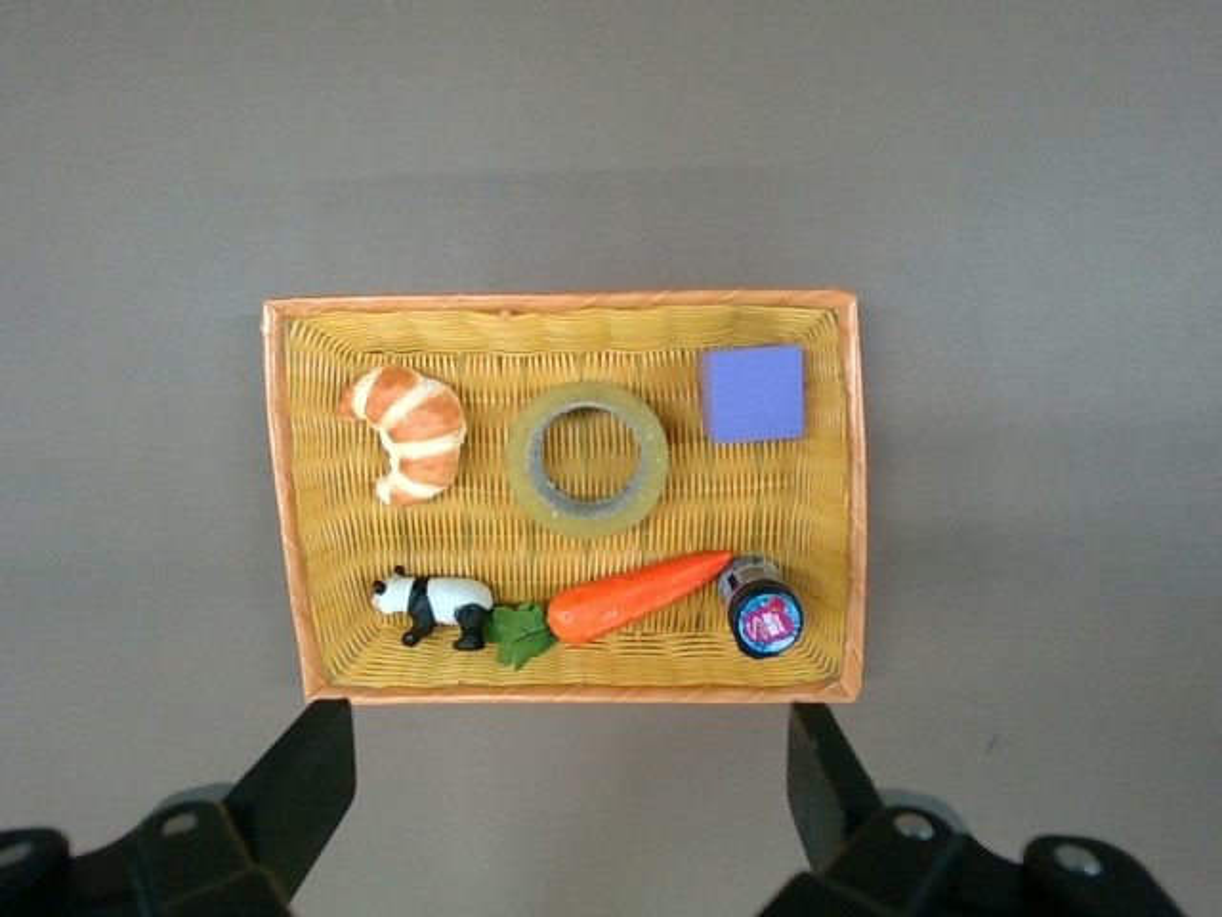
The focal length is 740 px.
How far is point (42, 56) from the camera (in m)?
0.53
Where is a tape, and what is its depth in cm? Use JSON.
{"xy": [562, 514], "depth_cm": 51.8}
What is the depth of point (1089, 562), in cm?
57.1
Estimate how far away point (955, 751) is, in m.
0.59
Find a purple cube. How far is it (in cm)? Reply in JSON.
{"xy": [753, 392], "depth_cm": 48.7}
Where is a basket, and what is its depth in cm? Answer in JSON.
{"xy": [783, 501], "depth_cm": 55.8}
